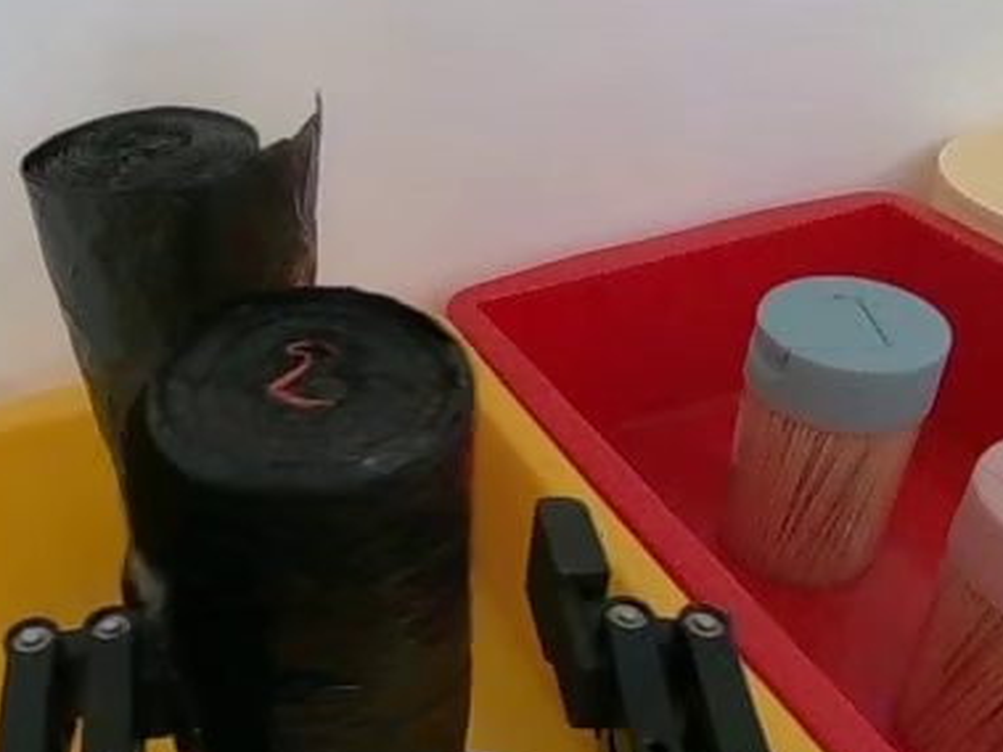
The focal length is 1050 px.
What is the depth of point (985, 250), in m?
0.336
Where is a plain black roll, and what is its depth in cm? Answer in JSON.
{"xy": [149, 197], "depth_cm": 19.4}
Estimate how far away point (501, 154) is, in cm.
33.7
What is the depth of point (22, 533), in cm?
32.1
